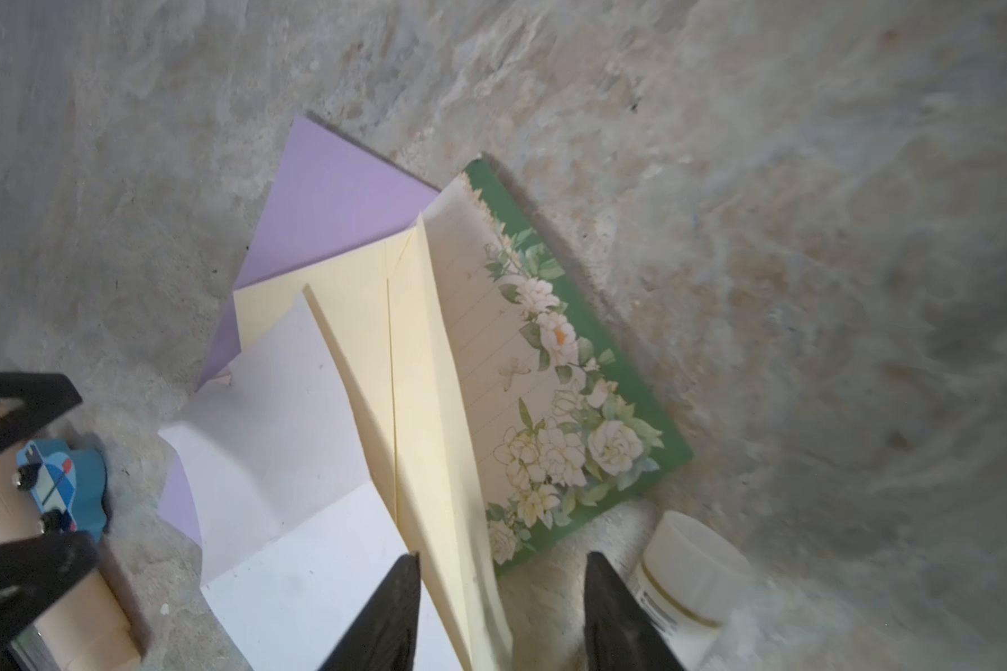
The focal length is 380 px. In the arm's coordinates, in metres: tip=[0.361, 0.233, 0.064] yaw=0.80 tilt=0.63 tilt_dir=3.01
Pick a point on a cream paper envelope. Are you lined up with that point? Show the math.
Cream paper envelope: pixel (372, 294)
Going straight down, the gripper lands at: (532, 521)
Gap right in the image: about -0.068 m
Gap up in the image: about 0.077 m
Image right, in the arm's axes = (cos(yaw), sin(yaw)) = (cos(0.80), sin(0.80)) = (0.697, 0.717)
Image up, in the arm's axes = (-sin(yaw), cos(yaw)) = (-0.717, 0.697)
Move = gap right * image right + gap up * image up = -0.068 * (0.697, 0.717) + 0.077 * (-0.717, 0.697) = (-0.103, 0.005) m
Target = tip + move = (0.361, 0.233) + (-0.103, 0.005) = (0.258, 0.238) m
Length of the move = sqrt((-0.103)^2 + 0.005^2) = 0.103 m
Lined up (within 0.02 m)? 0.103 >= 0.02, so no
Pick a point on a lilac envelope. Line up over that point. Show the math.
Lilac envelope: pixel (342, 200)
Going straight down, the gripper lands at: (532, 521)
Gap right in the image: about -0.090 m
Gap up in the image: about 0.120 m
Image right, in the arm's axes = (cos(yaw), sin(yaw)) = (cos(0.80), sin(0.80)) = (0.697, 0.717)
Image up, in the arm's axes = (-sin(yaw), cos(yaw)) = (-0.717, 0.697)
Move = gap right * image right + gap up * image up = -0.090 * (0.697, 0.717) + 0.120 * (-0.717, 0.697) = (-0.149, 0.019) m
Target = tip + move = (0.361, 0.233) + (-0.149, 0.019) = (0.212, 0.252) m
Length of the move = sqrt((-0.149)^2 + 0.019^2) = 0.150 m
Lined up already (within 0.02 m)? 0.150 >= 0.02, so no
